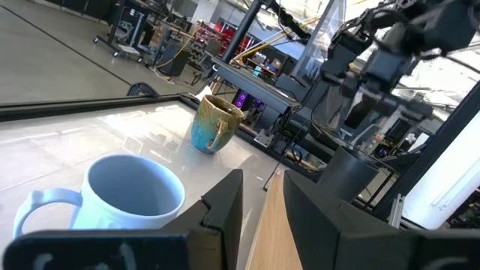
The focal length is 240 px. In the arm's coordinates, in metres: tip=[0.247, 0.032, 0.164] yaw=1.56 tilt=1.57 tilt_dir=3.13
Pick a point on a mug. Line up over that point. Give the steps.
Mug: at (219, 116)
Where the gripper would land: below the image
Error right in the image ≈ -0.019 m
Error up in the image ≈ 0.355 m
Image right, in the arm's axes = (cos(yaw), sin(yaw)) = (cos(1.56), sin(1.56)) = (0.011, 1.000)
Image up, in the arm's axes = (-sin(yaw), cos(yaw)) = (-1.000, 0.011)
Move = error right · image right + error up · image up = -0.019 · (0.011, 1.000) + 0.355 · (-1.000, 0.011) = (-0.355, -0.015) m
Target = tip + move = (0.247, 0.032) + (-0.355, -0.015) = (-0.108, 0.017) m
Distance to move = √((-0.355)² + (-0.015)²) = 0.355 m
Lined up already (within 0.02 m)? 0.355 ≥ 0.02, so no
